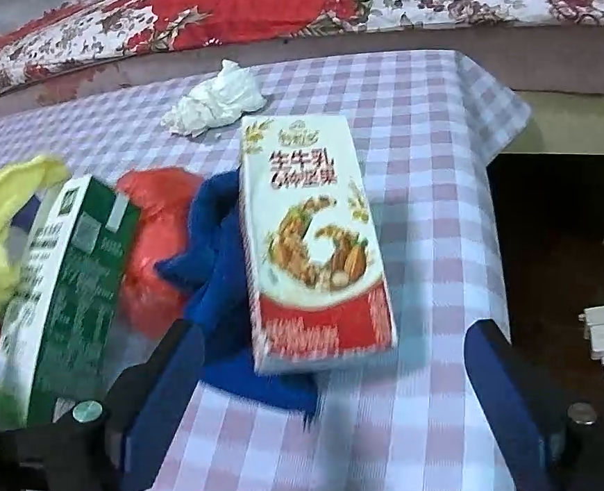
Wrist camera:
| farther from lens, the crumpled red plastic bag at column 154, row 234 or the spot at column 73, row 292 | crumpled red plastic bag at column 154, row 234 |
| direct distance the green-and-white milk carton at column 64, row 289–the crumpled dark blue cloth at column 216, row 234 (cm) | 7.7 |
| the crumpled dark blue cloth at column 216, row 234 depth (cm) | 20.0 |
| point-to-point distance the spot at column 429, row 194–the crumpled red plastic bag at column 154, row 234 (cm) | 15.5 |
| nearer item, the spot at column 429, row 194 vs the green-and-white milk carton at column 64, row 289 | green-and-white milk carton at column 64, row 289 |
| farther object (the spot at column 445, row 270 | the spot at column 128, row 429) | spot at column 445, row 270 |
| the spot at column 340, row 185/the spot at column 394, row 217 closer to camera | spot at column 340, row 185 |
| distance camera to the spot at column 282, row 193 (cm) | 17.2 |
